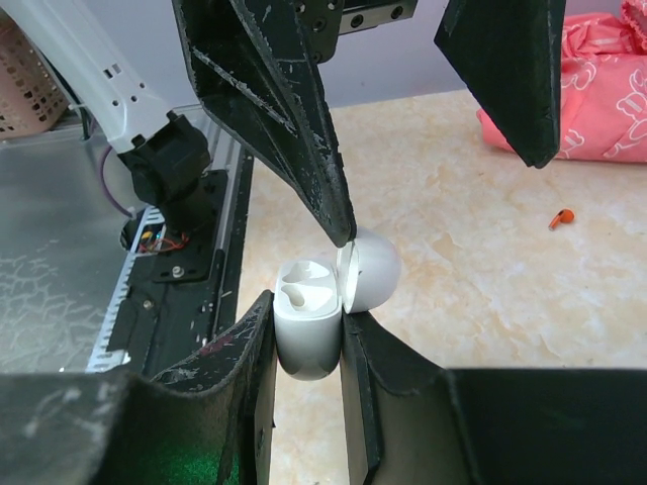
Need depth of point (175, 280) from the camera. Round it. Approx. 19 in
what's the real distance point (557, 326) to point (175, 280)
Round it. Approx. 16 in
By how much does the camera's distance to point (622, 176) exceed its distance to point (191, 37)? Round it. Approx. 14 in
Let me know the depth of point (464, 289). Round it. Approx. 16 in
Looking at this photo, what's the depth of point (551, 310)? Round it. Approx. 15 in
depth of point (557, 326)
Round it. Approx. 15 in
